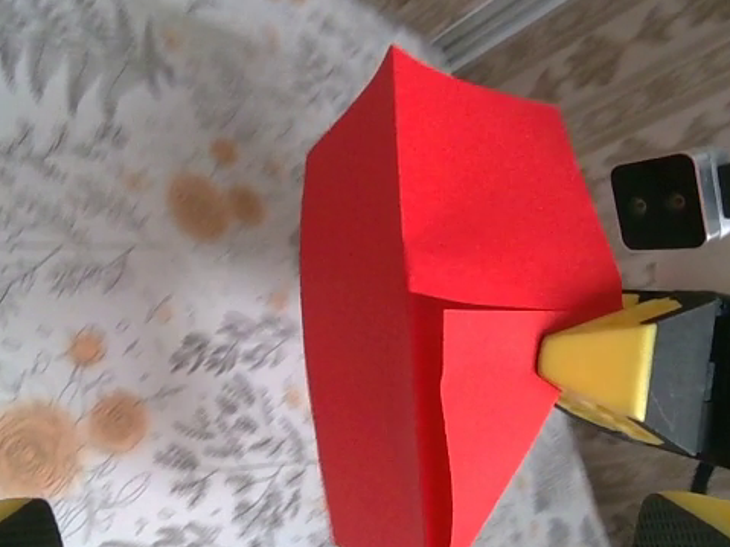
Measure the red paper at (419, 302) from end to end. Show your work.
Actual span ≈ 17.7 cm
Endpoints: (320, 463), (542, 105)
Span in the image = √((542 − 320)² + (463 − 105)²) = 421 px
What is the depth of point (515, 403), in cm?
20.9
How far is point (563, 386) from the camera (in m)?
0.215
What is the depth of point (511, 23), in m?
0.777
